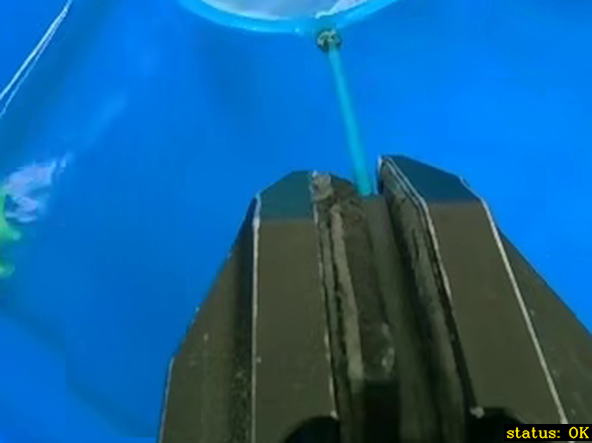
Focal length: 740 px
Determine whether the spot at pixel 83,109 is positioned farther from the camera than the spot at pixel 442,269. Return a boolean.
true
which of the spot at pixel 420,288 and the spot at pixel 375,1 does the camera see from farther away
the spot at pixel 375,1
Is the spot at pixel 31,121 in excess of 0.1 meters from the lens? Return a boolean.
true
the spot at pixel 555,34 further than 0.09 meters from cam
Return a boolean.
true
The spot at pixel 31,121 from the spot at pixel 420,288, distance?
0.202 meters
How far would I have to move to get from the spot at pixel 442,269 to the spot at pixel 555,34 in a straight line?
0.142 meters
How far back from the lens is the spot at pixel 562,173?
0.176 meters
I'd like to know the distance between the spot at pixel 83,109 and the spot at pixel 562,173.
0.146 meters
